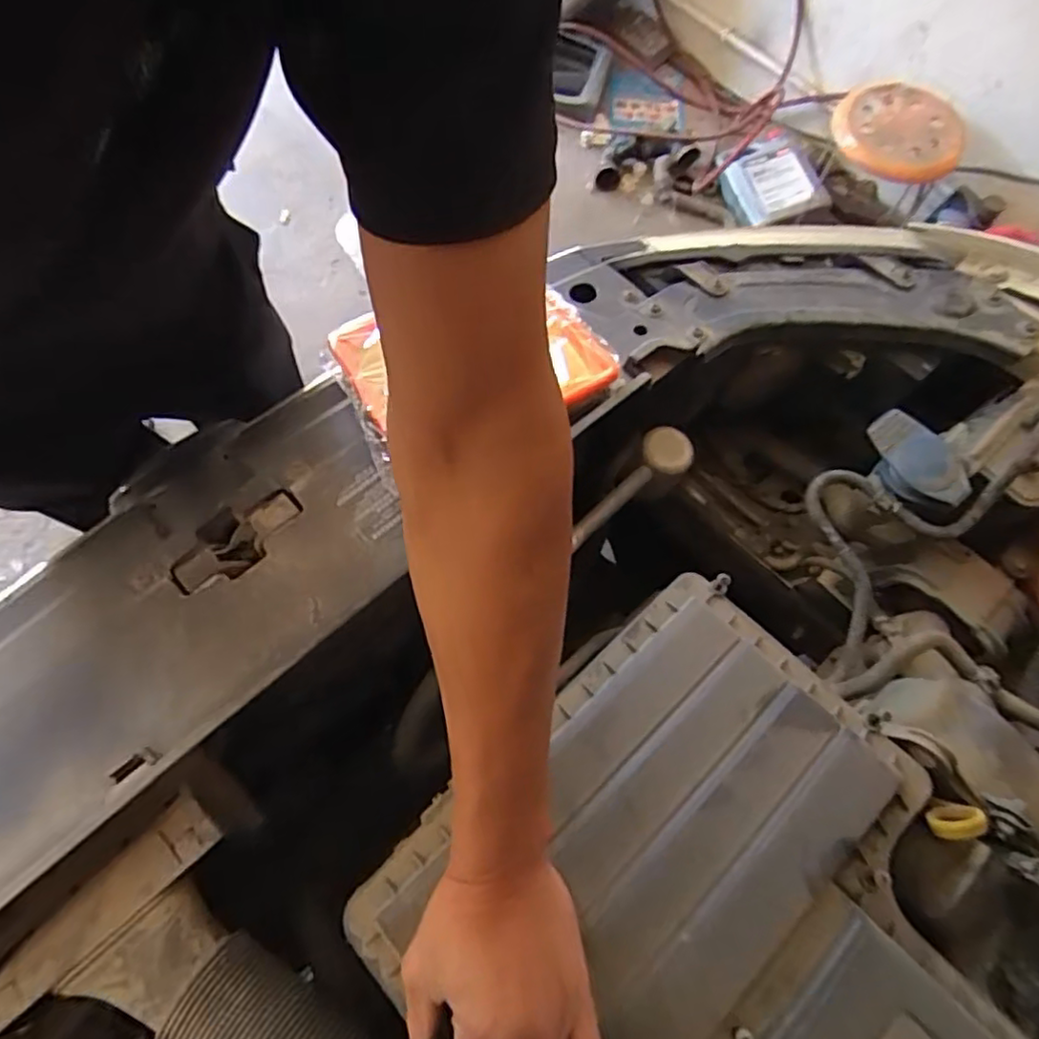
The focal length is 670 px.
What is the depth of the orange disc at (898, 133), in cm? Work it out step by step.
Edges: (831, 133), (966, 133)
Real size ~ 26.8 cm
Size in pixels = 966 - 831 = 135 px
Distance = focal length * real size / size in pixels = 670 * 26.8 / 135 = 133.0 cm
